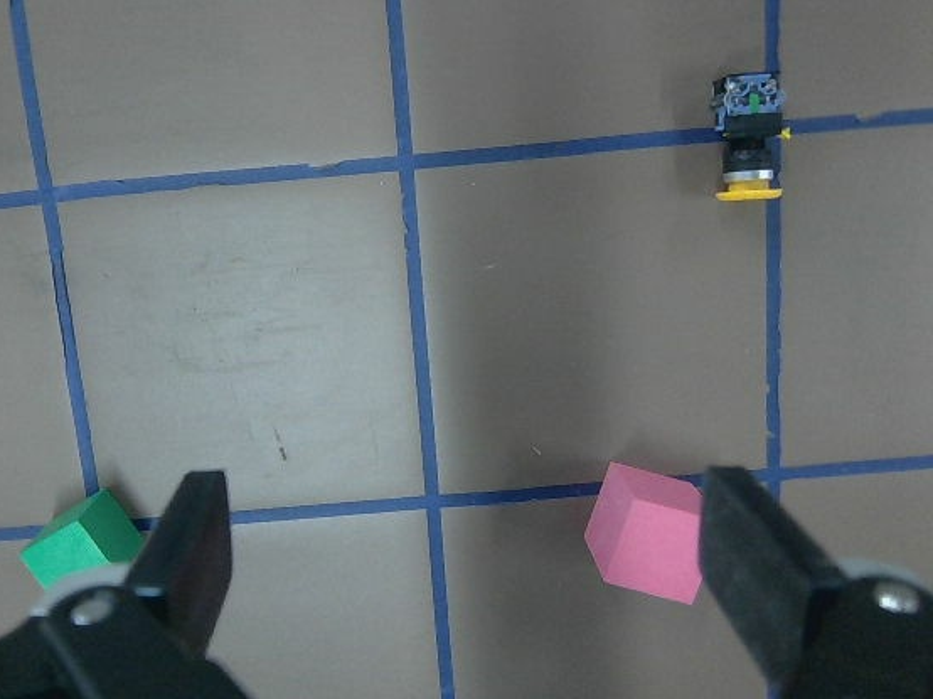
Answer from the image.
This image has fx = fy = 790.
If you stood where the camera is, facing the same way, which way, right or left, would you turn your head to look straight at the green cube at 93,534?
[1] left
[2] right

1

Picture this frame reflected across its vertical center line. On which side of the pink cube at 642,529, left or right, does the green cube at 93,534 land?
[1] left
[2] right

2

